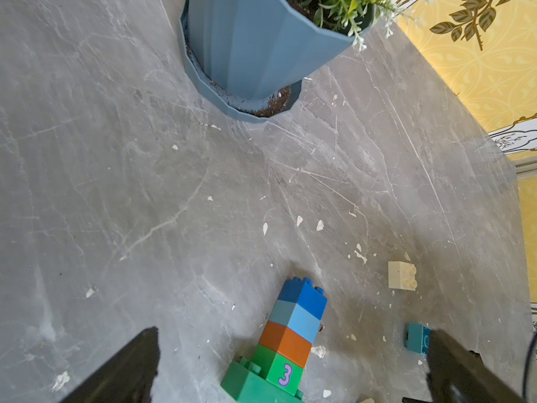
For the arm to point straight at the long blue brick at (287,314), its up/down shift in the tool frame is 11 cm down.
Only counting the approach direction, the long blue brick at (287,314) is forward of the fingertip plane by 10 cm.
